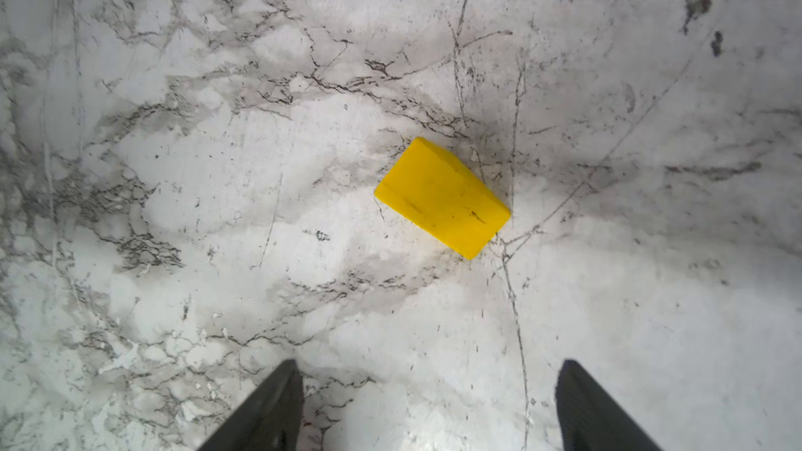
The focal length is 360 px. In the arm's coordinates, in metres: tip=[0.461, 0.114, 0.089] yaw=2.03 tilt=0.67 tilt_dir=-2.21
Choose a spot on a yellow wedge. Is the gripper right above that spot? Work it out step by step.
Yellow wedge: pixel (443, 198)
Where the gripper would land: (483, 315)
Error right in the picture: about -0.010 m
Error up in the picture: about 0.050 m
Picture right, in the arm's axes = (cos(yaw), sin(yaw)) = (cos(2.03), sin(2.03)) = (-0.443, 0.896)
Picture up, in the arm's axes = (-sin(yaw), cos(yaw)) = (-0.896, -0.443)
Move = error right * picture right + error up * picture up = -0.010 * (-0.443, 0.896) + 0.050 * (-0.896, -0.443) = (-0.040, -0.031) m
Goal = tip + move = (0.461, 0.114) + (-0.040, -0.031) = (0.421, 0.083) m
Length of the move = sqrt((-0.040)^2 + (-0.031)^2) = 0.051 m
Lined up (within 0.02 m)? 0.051 >= 0.02, so no
